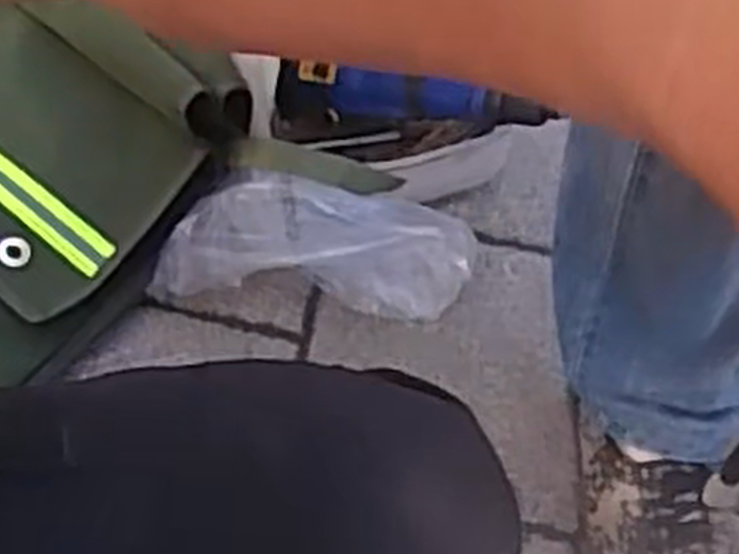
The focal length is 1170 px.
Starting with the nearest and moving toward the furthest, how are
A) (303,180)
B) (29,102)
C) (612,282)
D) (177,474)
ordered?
(177,474) < (612,282) < (303,180) < (29,102)

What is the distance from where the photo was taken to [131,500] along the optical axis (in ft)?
1.809

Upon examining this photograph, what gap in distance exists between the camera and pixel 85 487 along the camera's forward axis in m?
0.548

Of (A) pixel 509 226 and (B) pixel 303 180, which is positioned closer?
(B) pixel 303 180

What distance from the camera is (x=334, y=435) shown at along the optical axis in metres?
0.585

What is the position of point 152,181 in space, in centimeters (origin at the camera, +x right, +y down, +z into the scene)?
(-17.5, -7.7, 93.7)

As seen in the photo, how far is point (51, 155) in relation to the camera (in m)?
0.977

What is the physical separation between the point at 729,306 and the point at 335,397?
11.08 inches

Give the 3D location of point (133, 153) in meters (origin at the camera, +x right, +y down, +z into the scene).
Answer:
(-0.194, -0.101, 0.951)

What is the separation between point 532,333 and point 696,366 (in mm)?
231

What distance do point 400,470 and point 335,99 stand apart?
19.36 inches

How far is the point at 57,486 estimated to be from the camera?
545mm

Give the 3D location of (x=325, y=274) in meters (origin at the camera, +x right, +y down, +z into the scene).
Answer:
(-0.037, -0.002, 0.998)

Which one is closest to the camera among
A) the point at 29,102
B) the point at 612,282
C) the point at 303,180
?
the point at 612,282

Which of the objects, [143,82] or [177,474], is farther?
[143,82]

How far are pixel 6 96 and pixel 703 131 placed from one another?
89.0 cm

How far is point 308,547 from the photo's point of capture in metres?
0.557

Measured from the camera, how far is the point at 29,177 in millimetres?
968

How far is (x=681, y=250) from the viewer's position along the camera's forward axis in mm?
714

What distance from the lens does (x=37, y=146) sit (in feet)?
3.223

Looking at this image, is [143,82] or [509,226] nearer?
[143,82]

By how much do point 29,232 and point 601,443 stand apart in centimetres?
48.6

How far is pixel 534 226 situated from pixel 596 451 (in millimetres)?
234
